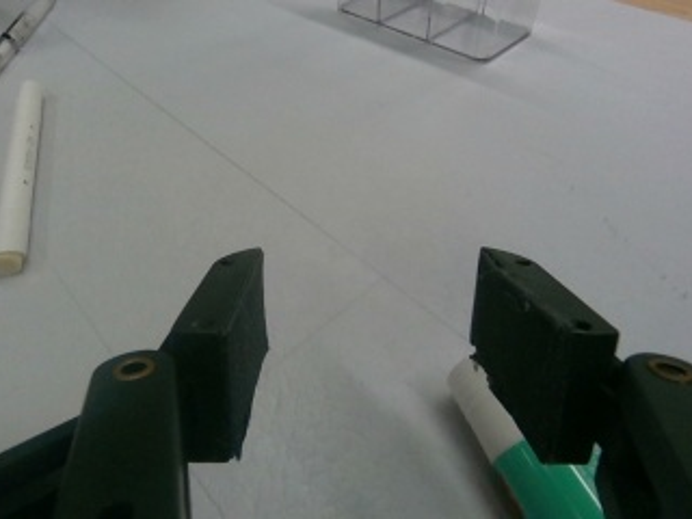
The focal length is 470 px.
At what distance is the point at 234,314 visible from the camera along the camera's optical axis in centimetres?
7.6

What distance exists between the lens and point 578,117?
248 mm

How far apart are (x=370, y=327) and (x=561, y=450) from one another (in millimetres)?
95

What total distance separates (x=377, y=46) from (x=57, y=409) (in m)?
0.269

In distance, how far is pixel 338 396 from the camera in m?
0.150

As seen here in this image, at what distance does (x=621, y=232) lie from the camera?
0.641 ft

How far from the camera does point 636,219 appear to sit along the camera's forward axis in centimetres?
19.9

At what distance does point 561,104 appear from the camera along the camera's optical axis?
0.842ft

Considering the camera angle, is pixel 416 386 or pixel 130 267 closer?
pixel 416 386

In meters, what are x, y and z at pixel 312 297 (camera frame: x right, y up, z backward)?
(-0.013, -0.014, -0.176)

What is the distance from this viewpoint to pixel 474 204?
20.7cm

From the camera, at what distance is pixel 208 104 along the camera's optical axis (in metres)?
0.263

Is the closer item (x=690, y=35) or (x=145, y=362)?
(x=145, y=362)

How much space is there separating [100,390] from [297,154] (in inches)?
7.27

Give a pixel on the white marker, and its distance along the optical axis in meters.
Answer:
(16, 180), 0.206 meters

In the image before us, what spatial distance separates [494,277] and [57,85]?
0.304 meters

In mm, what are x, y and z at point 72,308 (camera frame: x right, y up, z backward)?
(-104, -18, -173)

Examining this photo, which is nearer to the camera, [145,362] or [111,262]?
[145,362]
